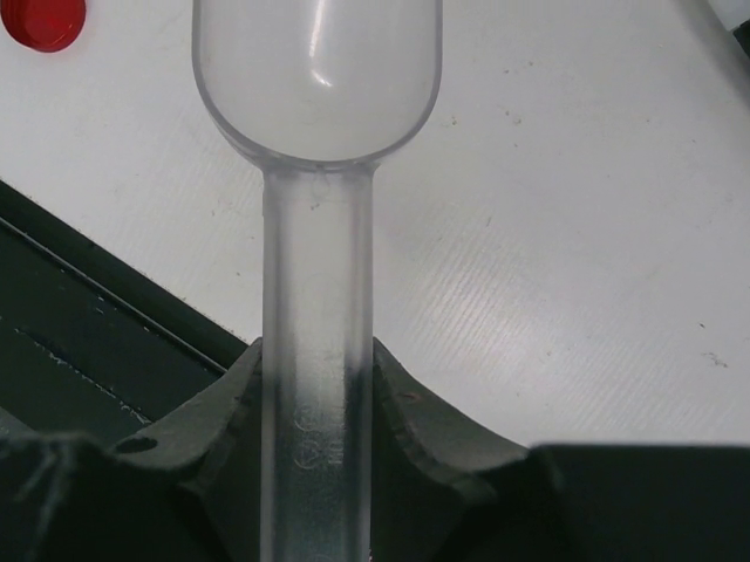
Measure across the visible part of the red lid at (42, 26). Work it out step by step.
Actual size ≈ 6.1 cm
Endpoints: (5, 26), (82, 26)
Size in pixels = 82 - 5 = 77 px
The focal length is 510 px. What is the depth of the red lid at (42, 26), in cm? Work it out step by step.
Depth = focal length × actual size / size in pixels = 510 × 6.1 / 77 = 40.4 cm
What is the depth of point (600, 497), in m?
0.032
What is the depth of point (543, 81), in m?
0.340
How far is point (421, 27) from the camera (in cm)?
11.4
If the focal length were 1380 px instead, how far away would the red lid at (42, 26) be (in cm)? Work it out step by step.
Depth = focal length × actual size / size in pixels = 1380 × 6.1 / 77 = 109.3 cm
